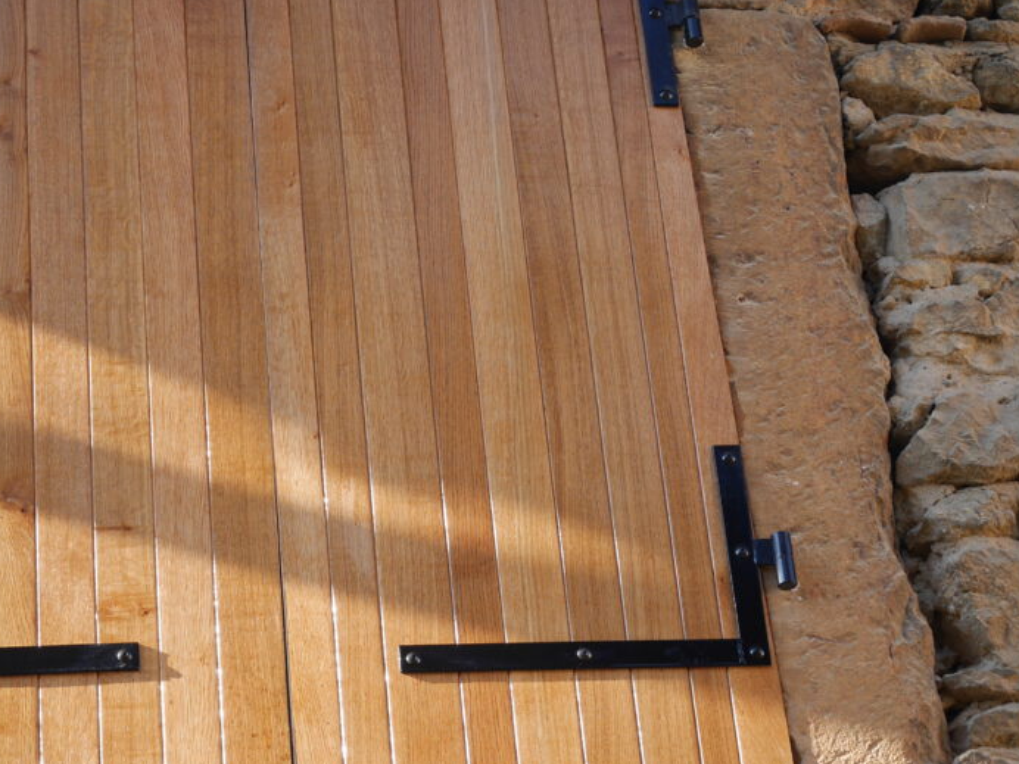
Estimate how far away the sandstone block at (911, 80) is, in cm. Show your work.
Edge pixels: (842, 88), (968, 78)
Real size ≈ 17.5 cm
Size in the image = sqrt((968 - 842)^2 + (88 - 78)^2) = 126 px
Focal length ≈ 3180 px
Depth = focal length * real size / size in the image = 3180 * 17.5 / 126 = 441.7 cm
